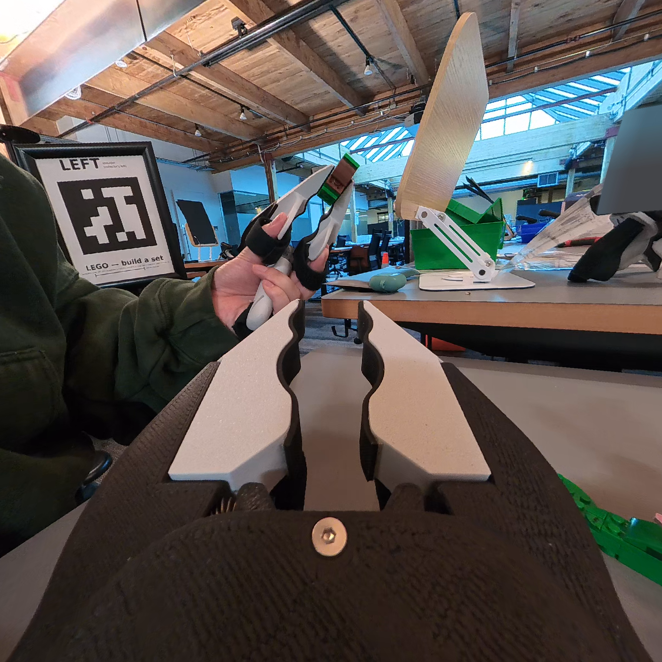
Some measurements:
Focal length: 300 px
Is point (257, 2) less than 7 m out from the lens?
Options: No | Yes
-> Yes
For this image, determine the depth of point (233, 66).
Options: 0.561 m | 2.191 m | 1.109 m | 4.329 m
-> 4.329 m
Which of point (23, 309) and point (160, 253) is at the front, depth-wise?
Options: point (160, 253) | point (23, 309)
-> point (23, 309)
